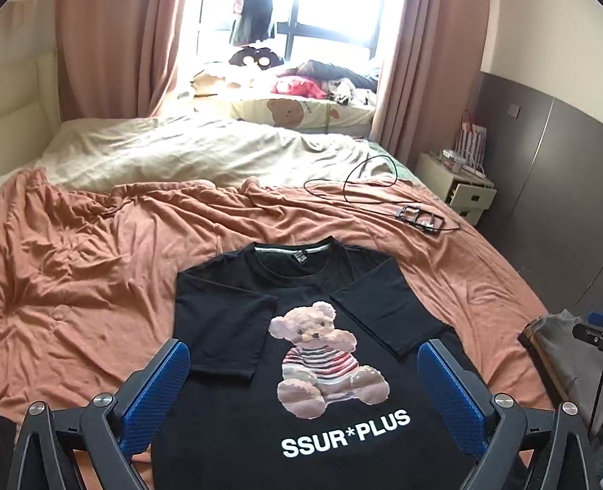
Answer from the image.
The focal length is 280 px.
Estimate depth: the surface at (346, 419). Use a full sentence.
From the lens, the surface at (346, 419) is about 14 in away.

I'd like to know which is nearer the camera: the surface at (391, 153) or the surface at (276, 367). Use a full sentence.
In the comparison between the surface at (391, 153) and the surface at (276, 367), the closer to the camera is the surface at (276, 367).

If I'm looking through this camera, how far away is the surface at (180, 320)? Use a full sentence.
In this image, the depth of the surface at (180, 320) is roughly 18 in.

